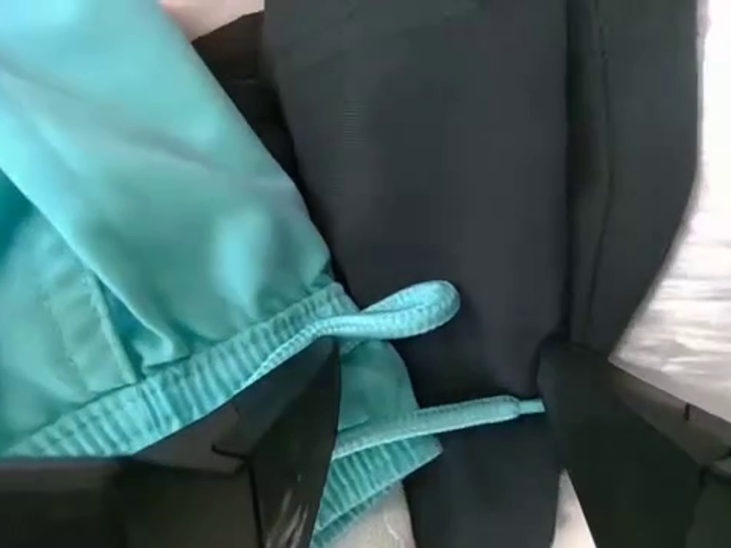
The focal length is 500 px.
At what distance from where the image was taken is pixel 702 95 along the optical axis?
0.093 meters

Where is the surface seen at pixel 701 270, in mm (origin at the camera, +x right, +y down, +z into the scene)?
(68, -1, 96)

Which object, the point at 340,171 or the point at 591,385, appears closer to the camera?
the point at 591,385

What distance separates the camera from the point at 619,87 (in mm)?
97

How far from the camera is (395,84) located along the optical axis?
0.110 meters

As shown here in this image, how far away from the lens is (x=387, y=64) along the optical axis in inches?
4.39

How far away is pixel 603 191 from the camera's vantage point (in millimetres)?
98

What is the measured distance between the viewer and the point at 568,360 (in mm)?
92

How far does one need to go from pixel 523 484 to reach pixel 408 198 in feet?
0.230

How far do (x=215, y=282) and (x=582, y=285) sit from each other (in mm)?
78

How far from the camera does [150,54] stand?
0.119 metres

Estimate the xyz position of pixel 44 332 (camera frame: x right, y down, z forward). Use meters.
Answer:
(-0.069, 0.013, 0.110)

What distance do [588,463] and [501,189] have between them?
5.6cm

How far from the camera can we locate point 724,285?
9.4 centimetres

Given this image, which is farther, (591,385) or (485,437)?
(485,437)

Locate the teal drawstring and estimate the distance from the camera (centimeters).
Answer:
[393, 328], 10.4 centimeters

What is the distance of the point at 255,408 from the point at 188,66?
88 millimetres
